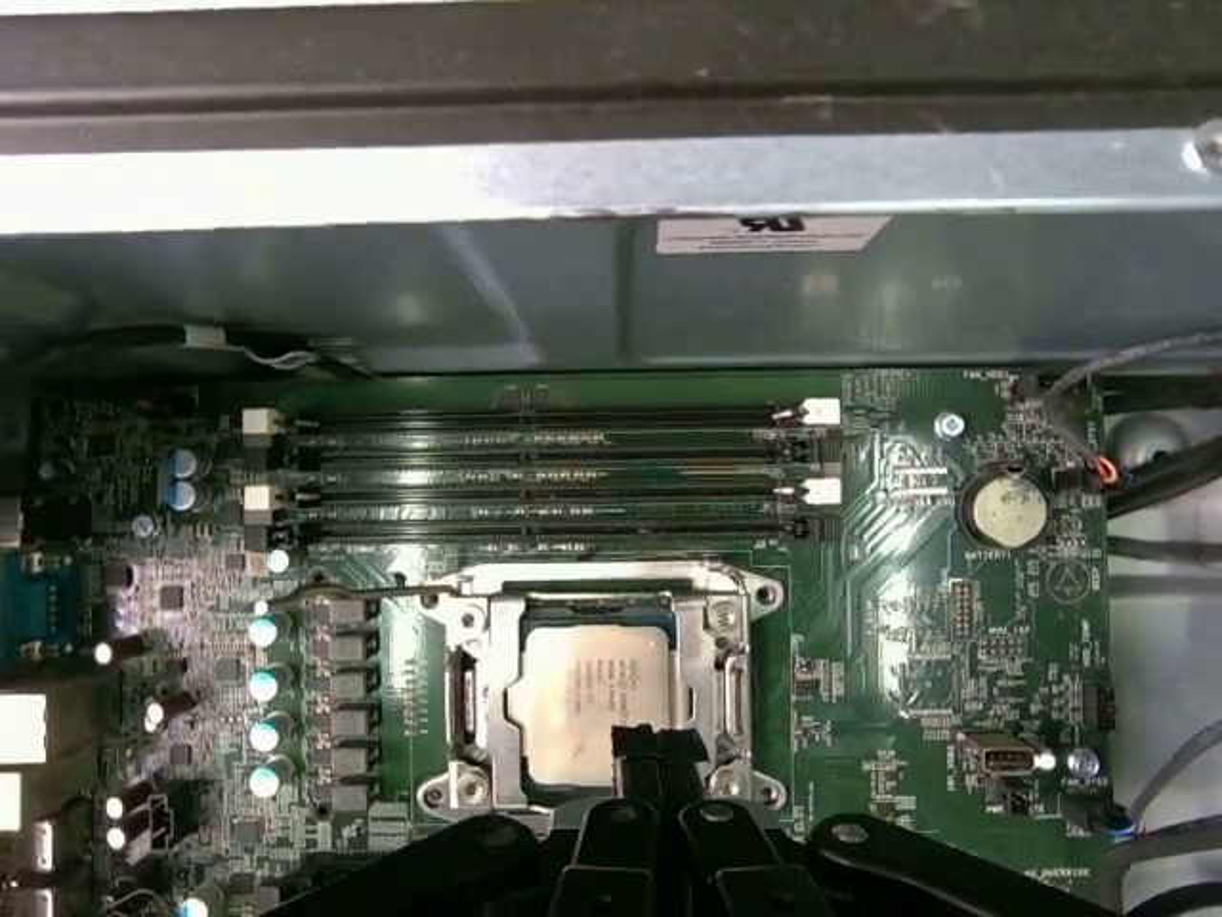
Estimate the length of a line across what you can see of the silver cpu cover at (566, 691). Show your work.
True size ≈ 8.2 cm
Endpoints: (447, 693), (749, 688)
Size in pixels = √((749 - 447)² + (693 - 688)²) = 302 px
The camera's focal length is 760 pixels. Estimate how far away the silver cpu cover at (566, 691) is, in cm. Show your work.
Distance = focal length · true size / size in pixels = 760 · 8.2 / 302 = 20.6 cm
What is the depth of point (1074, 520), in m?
0.210
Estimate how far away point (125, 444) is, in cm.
21.5
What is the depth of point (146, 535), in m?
0.213
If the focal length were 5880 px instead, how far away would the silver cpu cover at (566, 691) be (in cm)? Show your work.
Distance = focal length · true size / size in pixels = 5880 · 8.2 / 302 = 159.7 cm
